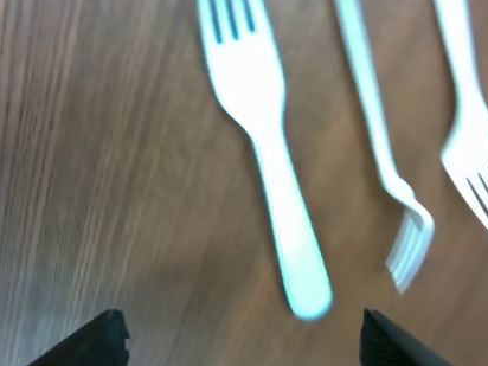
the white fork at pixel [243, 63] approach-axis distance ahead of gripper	0.075 m
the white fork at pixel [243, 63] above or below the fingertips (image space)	above
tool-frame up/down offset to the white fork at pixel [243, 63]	0.053 m up
